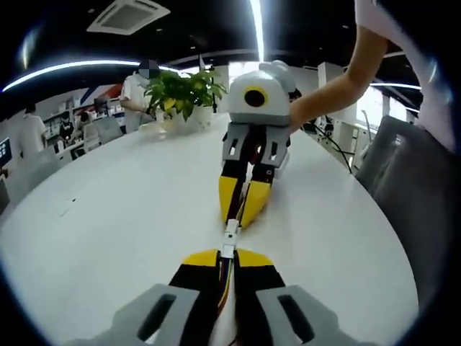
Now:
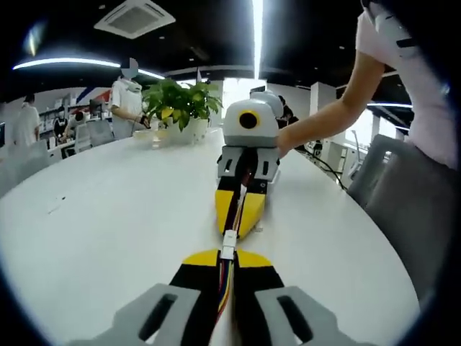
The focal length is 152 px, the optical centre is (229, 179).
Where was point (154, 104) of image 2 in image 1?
[157, 96]
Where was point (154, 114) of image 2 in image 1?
[158, 106]
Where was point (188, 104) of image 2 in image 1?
[191, 92]
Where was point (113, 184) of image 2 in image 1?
[120, 181]
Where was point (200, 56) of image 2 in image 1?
[200, 44]
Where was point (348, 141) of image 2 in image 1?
[359, 121]
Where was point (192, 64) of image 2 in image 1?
[193, 52]
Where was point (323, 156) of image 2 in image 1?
[335, 137]
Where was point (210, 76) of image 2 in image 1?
[214, 62]
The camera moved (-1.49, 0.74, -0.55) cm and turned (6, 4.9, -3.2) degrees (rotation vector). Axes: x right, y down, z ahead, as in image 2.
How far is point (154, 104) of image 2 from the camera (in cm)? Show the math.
Match in image 1: (157, 96)
Lens distortion: too large to triangulate
Estimated depth: about 53.8 cm
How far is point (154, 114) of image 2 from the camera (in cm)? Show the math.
Match in image 1: (158, 106)
Lens distortion: too large to triangulate
Estimated depth: about 58.4 cm
